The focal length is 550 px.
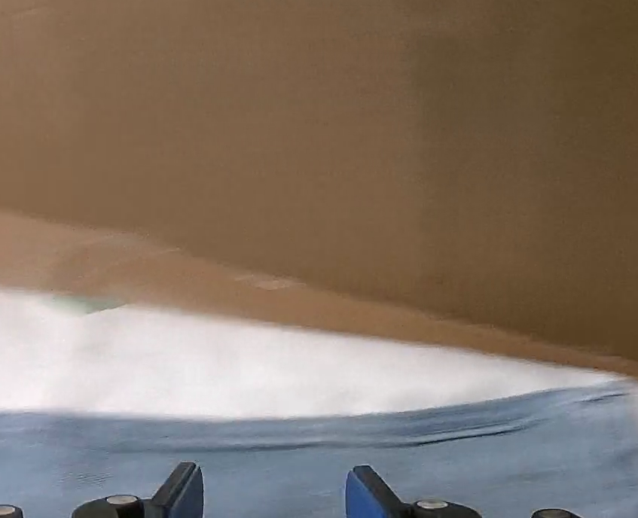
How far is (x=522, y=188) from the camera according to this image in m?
0.180

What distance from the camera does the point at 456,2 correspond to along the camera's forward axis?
148mm

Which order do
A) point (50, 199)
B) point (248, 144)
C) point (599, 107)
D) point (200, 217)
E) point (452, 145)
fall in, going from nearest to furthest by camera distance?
point (599, 107), point (452, 145), point (248, 144), point (200, 217), point (50, 199)

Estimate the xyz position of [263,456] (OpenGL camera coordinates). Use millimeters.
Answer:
(-19, -67, -182)

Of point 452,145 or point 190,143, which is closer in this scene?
point 452,145

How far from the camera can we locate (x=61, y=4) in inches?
8.82

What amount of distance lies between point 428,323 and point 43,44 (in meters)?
0.230

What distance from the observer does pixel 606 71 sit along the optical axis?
136 millimetres

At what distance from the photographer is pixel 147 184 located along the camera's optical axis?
0.895 feet

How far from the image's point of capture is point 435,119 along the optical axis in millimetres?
180

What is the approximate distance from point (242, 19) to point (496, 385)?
0.530 ft

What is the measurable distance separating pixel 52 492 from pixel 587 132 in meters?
0.215

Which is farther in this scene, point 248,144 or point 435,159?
point 248,144

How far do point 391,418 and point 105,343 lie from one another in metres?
0.129

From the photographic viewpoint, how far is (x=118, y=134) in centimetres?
26.0

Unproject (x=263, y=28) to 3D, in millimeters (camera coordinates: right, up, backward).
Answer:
(-19, 84, -191)

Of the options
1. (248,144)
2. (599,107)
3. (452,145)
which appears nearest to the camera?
(599,107)

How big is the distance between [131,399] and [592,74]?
196mm

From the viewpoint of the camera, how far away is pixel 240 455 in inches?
7.21

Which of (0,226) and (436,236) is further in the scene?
(0,226)

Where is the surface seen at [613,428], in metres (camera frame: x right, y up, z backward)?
(0.102, -0.054, -0.168)

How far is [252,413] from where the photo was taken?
197 mm

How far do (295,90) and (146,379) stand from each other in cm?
12.6
